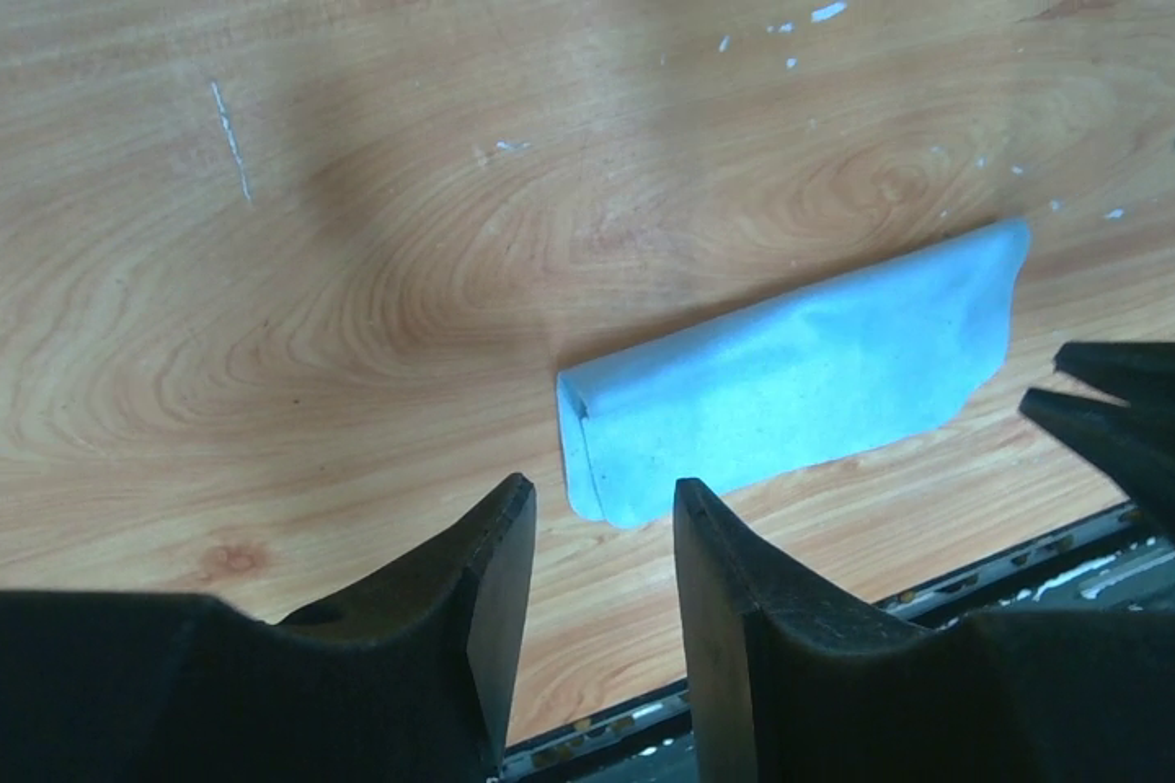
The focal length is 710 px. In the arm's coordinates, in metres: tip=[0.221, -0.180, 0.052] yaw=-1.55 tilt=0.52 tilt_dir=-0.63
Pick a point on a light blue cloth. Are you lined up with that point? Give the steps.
Light blue cloth: pixel (838, 367)
Going straight down, the gripper lands at: (554, 398)
Gap right in the image ≈ 0.086 m
Gap up in the image ≈ -0.001 m
Image right, in the arm's axes = (cos(yaw), sin(yaw)) = (cos(-1.55), sin(-1.55)) = (0.021, -1.000)
Image up, in the arm's axes = (-sin(yaw), cos(yaw)) = (1.000, 0.021)
Move = gap right × image right + gap up × image up = 0.086 × (0.021, -1.000) + (-0.001) × (1.000, 0.021) = (0.001, -0.086) m
New position = tip + move = (0.221, -0.180) + (0.001, -0.086) = (0.222, -0.266) m
Distance to move = √(0.001² + (-0.086)²) = 0.086 m
Lined up (within 0.02 m)? 0.086 ≥ 0.02, so no
